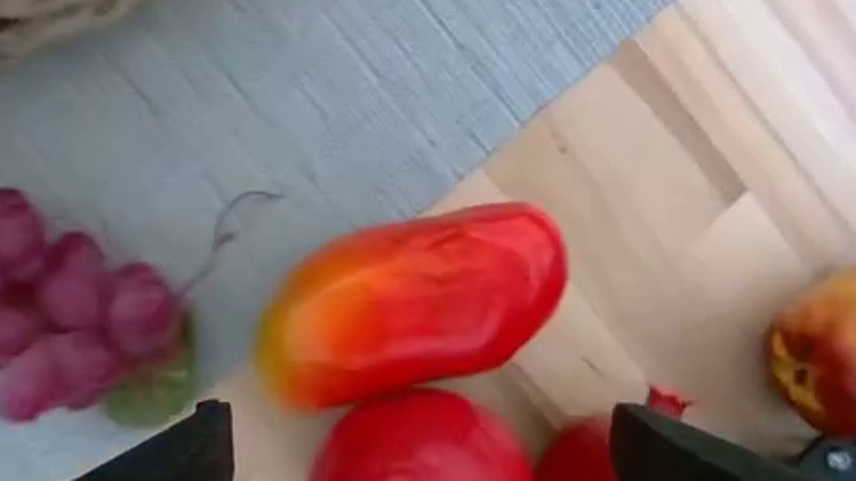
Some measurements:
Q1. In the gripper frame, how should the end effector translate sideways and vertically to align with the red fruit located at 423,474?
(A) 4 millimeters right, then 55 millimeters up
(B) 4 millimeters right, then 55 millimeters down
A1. B

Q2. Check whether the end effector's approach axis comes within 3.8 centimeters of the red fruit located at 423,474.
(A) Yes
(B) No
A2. B

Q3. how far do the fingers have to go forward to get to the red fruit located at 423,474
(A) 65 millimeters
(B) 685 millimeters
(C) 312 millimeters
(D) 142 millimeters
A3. A

